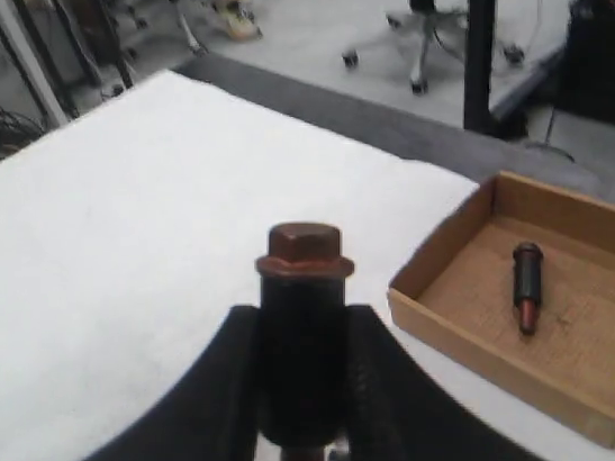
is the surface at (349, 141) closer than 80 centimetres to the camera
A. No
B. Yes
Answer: B
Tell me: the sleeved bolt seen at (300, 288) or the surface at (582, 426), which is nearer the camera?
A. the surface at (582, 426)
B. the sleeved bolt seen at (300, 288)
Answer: B
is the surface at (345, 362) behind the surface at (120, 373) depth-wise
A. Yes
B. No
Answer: B
